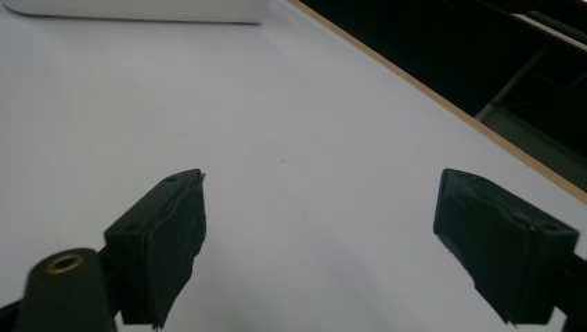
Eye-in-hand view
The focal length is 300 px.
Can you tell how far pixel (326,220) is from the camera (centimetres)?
19.5 cm

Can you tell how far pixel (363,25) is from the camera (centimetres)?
148.2 cm

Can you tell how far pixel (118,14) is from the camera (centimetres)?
28.1 cm

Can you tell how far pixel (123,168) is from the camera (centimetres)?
17.3 cm

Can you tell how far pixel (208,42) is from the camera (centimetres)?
31.6 cm

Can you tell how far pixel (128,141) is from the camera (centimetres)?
18.7 cm

